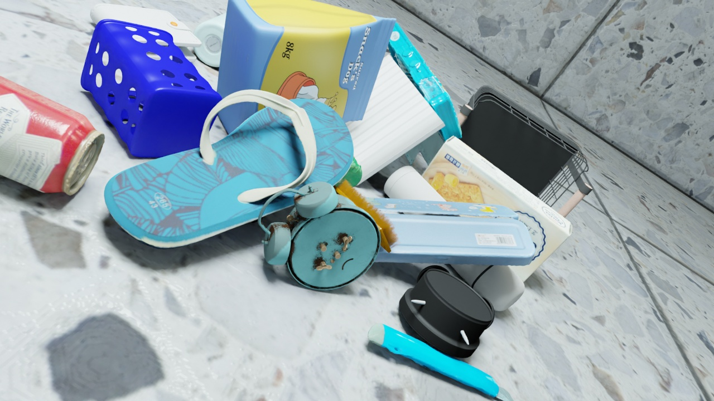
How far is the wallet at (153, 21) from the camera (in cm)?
68.4
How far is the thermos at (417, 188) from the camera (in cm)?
65.9
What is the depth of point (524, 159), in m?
0.802
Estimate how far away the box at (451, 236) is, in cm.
59.0
